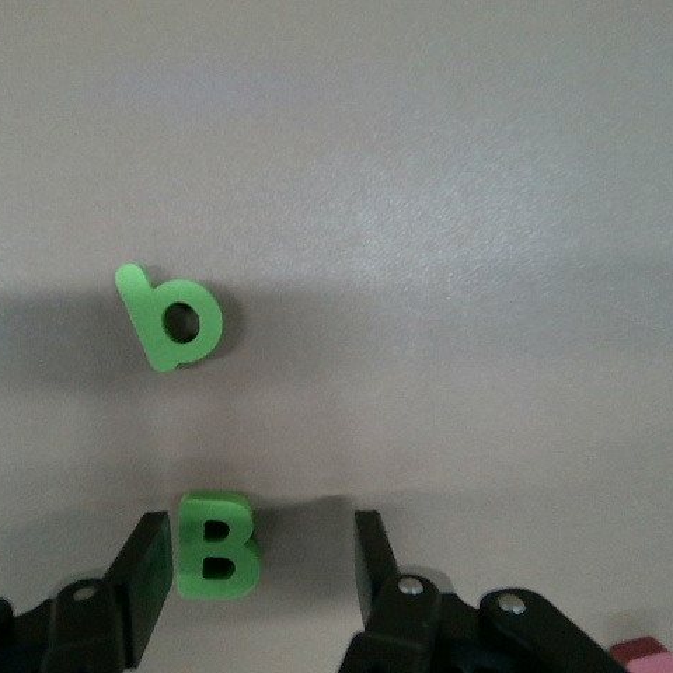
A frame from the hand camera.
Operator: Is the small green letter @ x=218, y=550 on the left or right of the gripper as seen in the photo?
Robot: left
